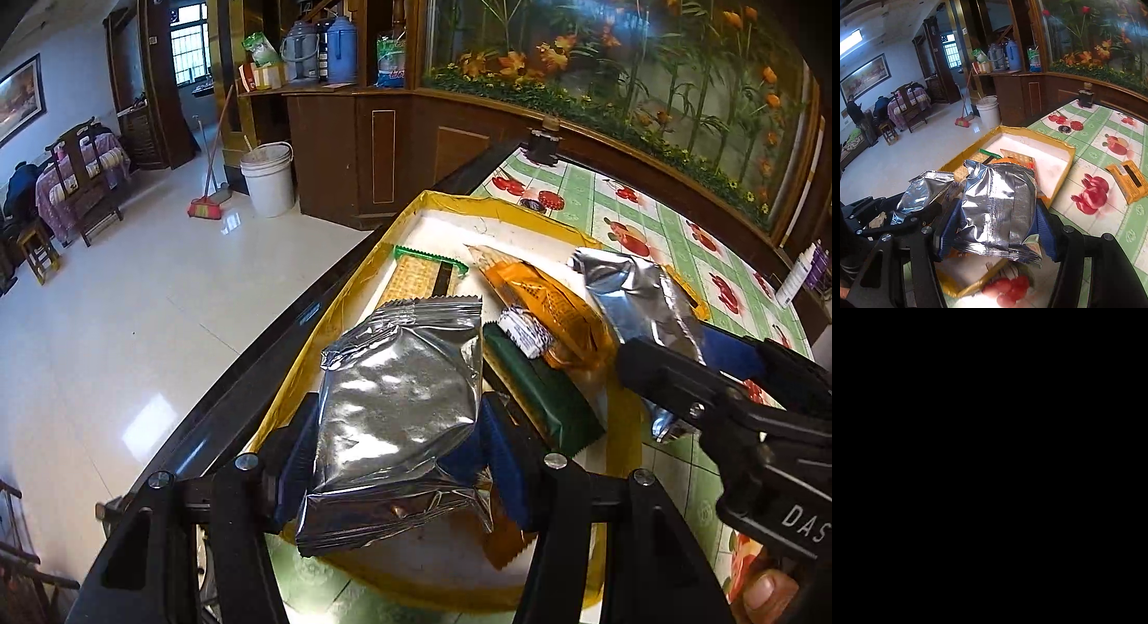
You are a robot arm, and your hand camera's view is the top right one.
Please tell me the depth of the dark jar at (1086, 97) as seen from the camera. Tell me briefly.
Roughly 43.0 cm from the viewpoint.

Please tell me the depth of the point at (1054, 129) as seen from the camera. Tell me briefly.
Roughly 37.0 cm from the viewpoint.

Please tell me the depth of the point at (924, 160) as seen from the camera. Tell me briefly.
Roughly 176.9 cm from the viewpoint.

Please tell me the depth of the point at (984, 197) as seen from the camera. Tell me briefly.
Roughly 10.4 cm from the viewpoint.

